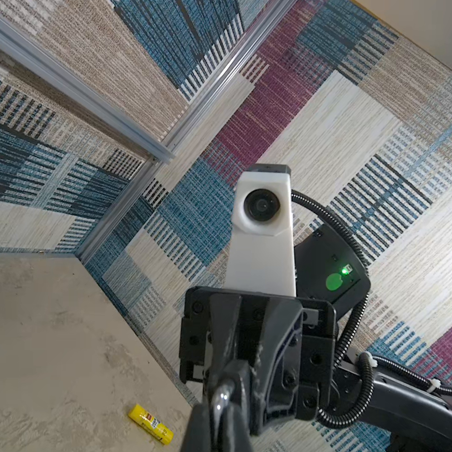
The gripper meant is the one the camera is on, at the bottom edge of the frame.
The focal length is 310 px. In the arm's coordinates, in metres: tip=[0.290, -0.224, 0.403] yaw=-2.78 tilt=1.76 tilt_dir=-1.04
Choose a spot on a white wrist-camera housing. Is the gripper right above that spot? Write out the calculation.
White wrist-camera housing: pixel (261, 238)
Going straight down, the gripper lands: below the picture
Gap right in the picture ≈ 0.000 m
Gap up in the picture ≈ 0.112 m
Picture right, in the arm's axes = (cos(yaw), sin(yaw)) = (cos(-2.78), sin(-2.78)) = (-0.935, -0.354)
Picture up, in the arm's axes = (-sin(yaw), cos(yaw)) = (0.354, -0.935)
Move = gap right * picture right + gap up * picture up = 0.000 * (-0.935, -0.354) + 0.112 * (0.354, -0.935) = (0.040, -0.105) m
Target = tip + move = (0.290, -0.224) + (0.040, -0.105) = (0.330, -0.329) m
Distance to move = sqrt(0.040^2 + (-0.105)^2) = 0.112 m
Lined up (within 0.02 m)? 0.112 >= 0.02, so no
